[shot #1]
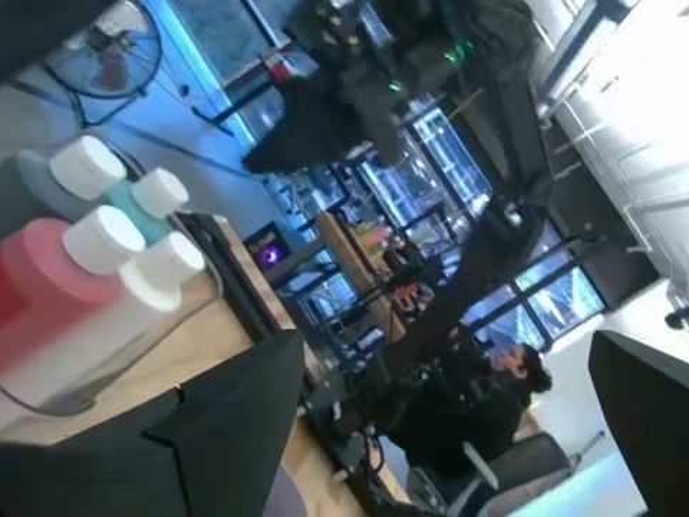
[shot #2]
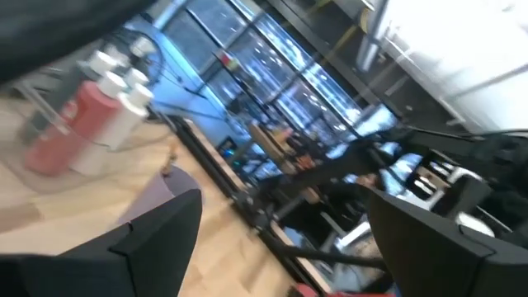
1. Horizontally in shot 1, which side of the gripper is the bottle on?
left
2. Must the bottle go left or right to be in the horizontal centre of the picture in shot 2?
right
